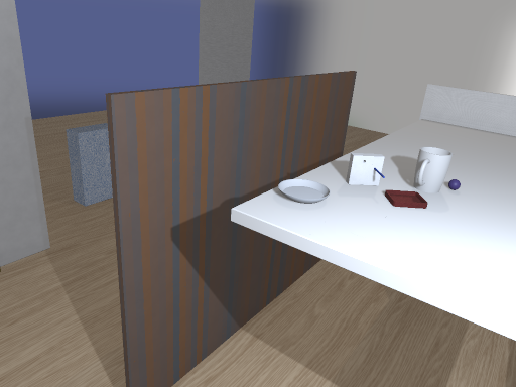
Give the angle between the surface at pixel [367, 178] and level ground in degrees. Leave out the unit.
90
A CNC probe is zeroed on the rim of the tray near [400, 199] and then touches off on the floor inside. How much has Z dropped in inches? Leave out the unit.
0.3
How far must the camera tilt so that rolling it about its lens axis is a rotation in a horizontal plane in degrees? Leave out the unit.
67
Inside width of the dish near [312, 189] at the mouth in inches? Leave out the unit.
4.3
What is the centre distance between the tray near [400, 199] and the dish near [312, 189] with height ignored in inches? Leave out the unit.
9.0
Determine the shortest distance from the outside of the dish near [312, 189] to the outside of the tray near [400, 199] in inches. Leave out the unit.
5.3
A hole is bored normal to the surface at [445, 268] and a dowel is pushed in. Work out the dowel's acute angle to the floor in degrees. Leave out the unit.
90
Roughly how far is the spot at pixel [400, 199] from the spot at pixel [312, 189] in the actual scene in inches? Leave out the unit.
7.7
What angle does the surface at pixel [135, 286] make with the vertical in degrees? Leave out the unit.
0
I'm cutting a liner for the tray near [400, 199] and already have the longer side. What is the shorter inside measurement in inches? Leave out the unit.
2.3
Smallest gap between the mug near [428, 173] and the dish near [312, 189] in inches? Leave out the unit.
8.6
